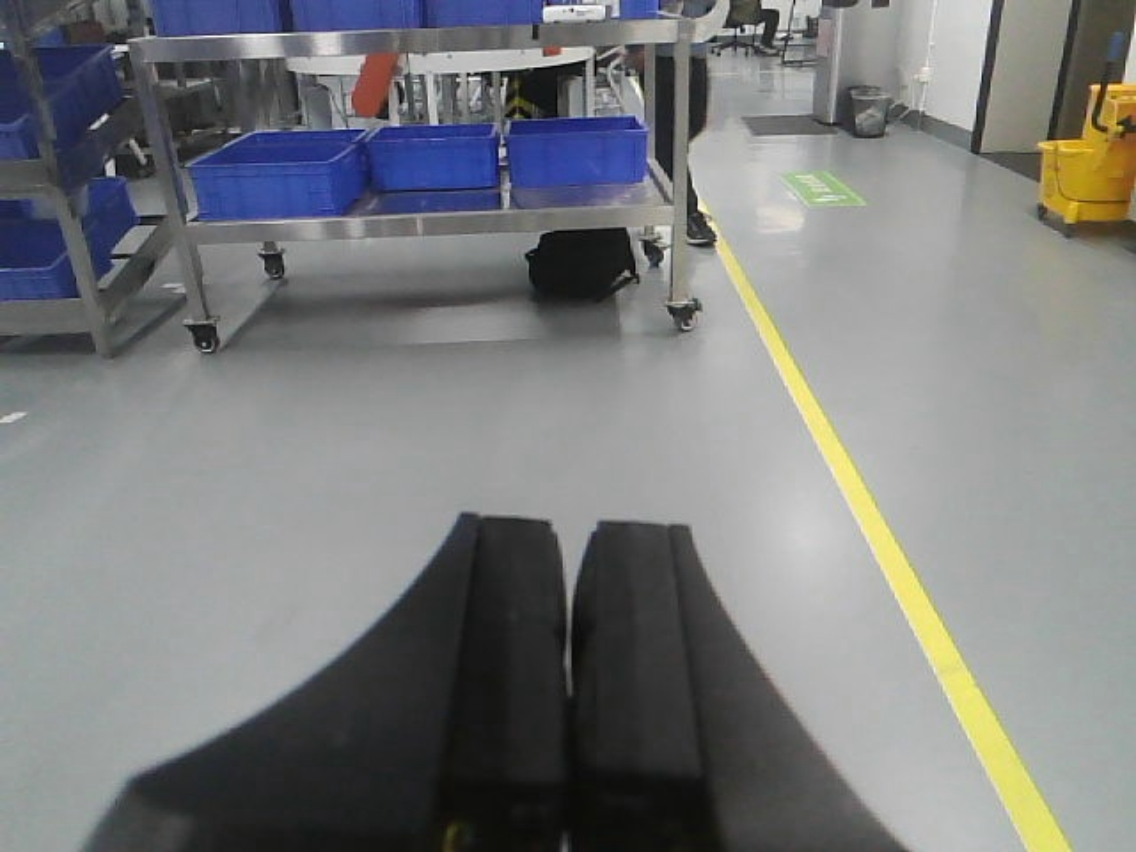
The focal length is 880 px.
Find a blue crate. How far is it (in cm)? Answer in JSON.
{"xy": [286, 173], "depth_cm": 244.7}
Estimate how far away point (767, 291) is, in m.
2.89
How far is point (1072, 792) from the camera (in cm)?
115.1
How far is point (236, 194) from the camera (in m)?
2.47
